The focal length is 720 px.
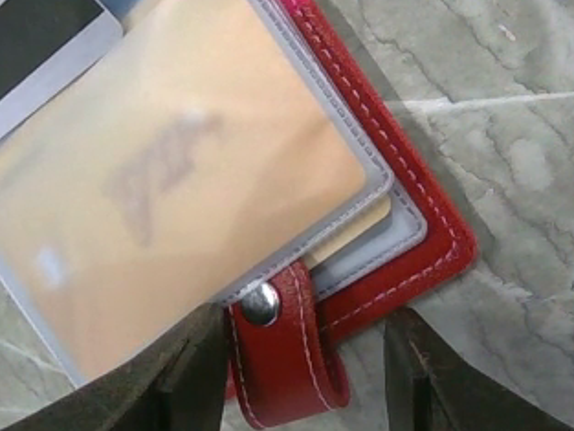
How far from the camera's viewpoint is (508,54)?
0.127 metres

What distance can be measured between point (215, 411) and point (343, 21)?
77mm

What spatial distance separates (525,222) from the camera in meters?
0.135

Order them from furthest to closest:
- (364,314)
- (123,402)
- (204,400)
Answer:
(364,314), (204,400), (123,402)

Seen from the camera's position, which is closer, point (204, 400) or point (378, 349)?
point (204, 400)

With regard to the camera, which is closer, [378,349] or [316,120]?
[316,120]

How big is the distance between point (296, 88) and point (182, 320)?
0.052 m

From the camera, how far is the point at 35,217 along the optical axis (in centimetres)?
16.2

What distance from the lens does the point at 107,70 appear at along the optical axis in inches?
5.70

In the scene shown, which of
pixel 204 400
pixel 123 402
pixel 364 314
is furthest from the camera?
pixel 364 314

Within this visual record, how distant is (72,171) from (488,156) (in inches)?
3.34

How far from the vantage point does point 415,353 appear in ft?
0.358

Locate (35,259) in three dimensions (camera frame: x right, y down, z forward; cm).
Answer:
(-5.6, 1.0, 16.6)

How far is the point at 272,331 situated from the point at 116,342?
38 millimetres

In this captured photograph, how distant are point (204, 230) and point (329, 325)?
0.104ft

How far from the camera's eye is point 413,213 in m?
0.134

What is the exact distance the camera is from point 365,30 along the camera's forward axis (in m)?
0.135

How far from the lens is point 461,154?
135mm

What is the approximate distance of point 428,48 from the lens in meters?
0.132

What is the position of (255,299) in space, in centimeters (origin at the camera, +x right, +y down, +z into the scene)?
(-0.6, 1.6, 14.1)

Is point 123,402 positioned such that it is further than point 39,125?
No

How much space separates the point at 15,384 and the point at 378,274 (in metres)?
0.112

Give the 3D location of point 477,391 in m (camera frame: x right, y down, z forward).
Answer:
(0.025, 0.023, 0.093)
